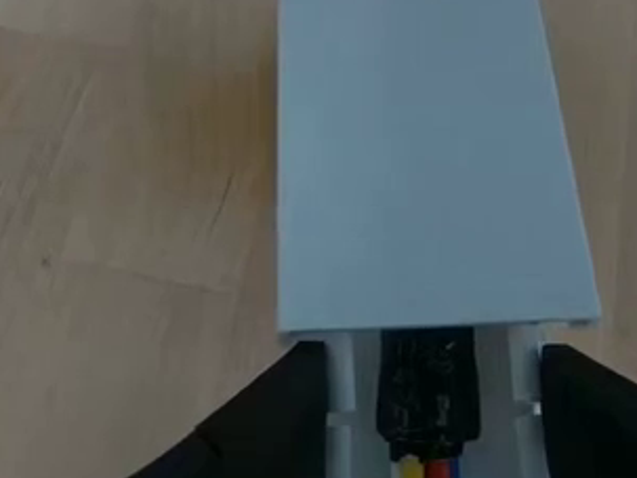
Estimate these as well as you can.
What's the z-distance of point x=45, y=165 from the camera?
(1) 0.109 metres (2) 0.070 metres (3) 0.264 metres (4) 0.170 metres
4

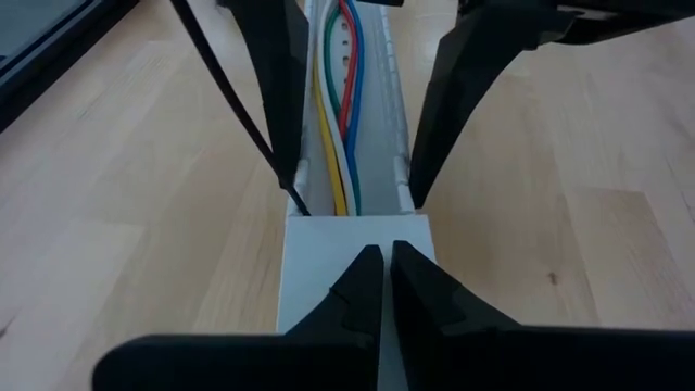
What's the z-distance of point x=542, y=275 from the camera?
(1) 0.161 metres (2) 0.271 metres
1

